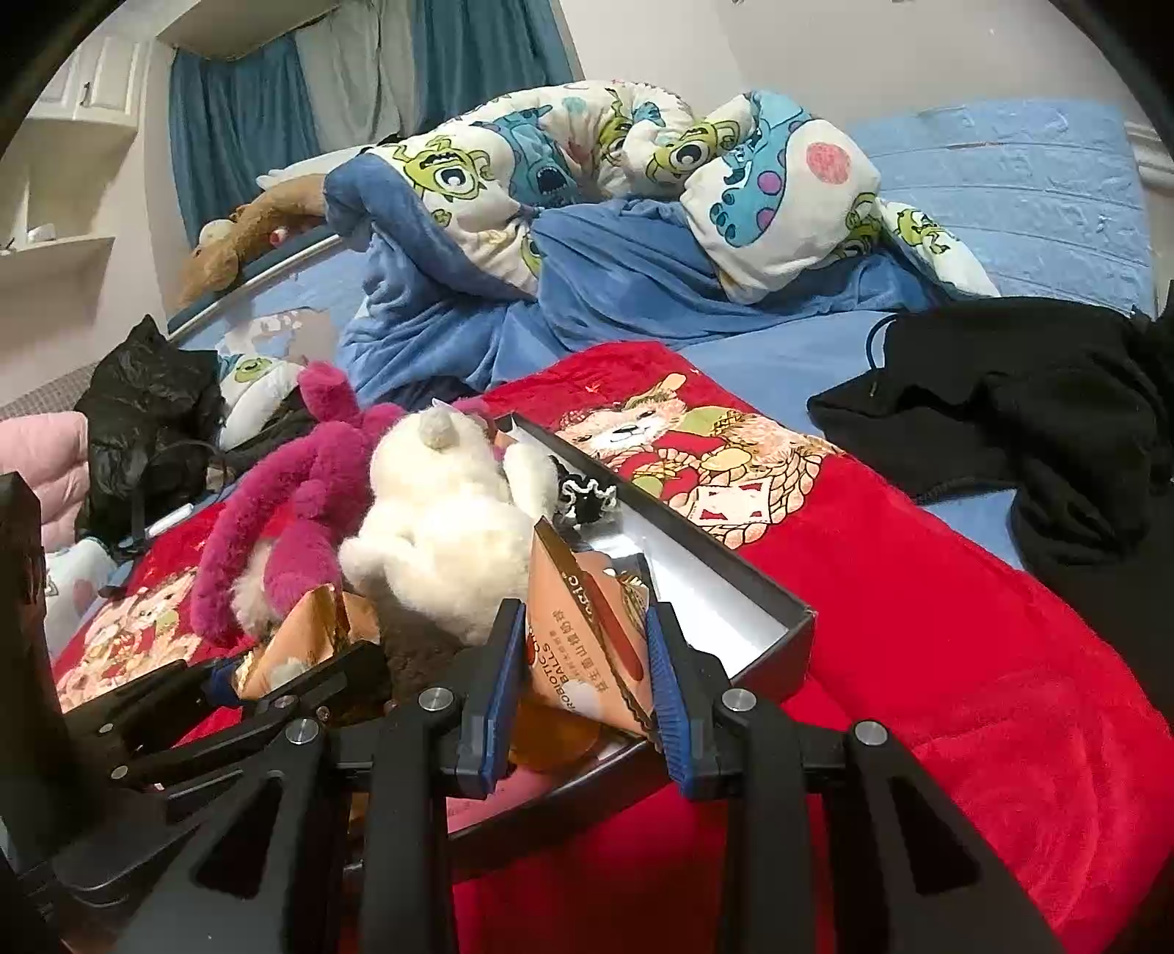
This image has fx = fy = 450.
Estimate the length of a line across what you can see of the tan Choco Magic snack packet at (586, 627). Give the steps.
Actual size ~ 2.9 cm
Opposite edges: (527, 627), (643, 627)
Size in the image = 643 - 527 = 116 px
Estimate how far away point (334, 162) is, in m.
1.045
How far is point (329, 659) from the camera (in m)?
0.118
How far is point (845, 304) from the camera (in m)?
0.599
